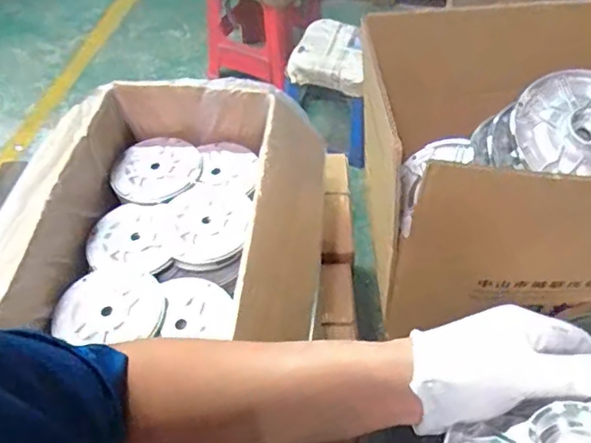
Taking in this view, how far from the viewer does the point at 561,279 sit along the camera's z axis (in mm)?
610

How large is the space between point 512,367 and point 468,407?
0.117 feet

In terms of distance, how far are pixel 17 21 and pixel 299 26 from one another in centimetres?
113.5

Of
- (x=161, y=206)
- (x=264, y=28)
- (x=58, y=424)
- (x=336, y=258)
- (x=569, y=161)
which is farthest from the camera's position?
(x=264, y=28)

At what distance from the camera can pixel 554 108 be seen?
0.538 meters

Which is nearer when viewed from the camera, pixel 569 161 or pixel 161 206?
pixel 569 161

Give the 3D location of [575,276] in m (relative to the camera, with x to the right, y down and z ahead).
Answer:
(0.307, 0.060, 0.604)

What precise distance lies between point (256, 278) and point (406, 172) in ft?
0.709

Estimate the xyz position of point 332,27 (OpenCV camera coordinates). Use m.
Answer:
(0.110, -0.570, 1.645)

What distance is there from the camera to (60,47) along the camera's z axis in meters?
2.252

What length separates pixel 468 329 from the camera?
342 mm

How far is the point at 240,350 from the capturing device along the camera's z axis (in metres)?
0.381

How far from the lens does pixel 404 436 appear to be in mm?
865

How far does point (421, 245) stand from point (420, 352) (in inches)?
11.00

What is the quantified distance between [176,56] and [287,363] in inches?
80.75

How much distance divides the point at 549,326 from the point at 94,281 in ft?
1.920

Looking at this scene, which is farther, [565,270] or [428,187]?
[565,270]

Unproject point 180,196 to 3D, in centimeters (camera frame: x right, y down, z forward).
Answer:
(-16.9, -3.6, 83.2)

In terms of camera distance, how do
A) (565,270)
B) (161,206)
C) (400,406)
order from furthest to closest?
(161,206)
(565,270)
(400,406)

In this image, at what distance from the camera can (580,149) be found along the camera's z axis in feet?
1.706

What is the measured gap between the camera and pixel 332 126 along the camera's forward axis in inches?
78.31

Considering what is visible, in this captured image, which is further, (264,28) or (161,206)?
(264,28)

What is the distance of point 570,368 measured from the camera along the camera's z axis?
1.025 ft
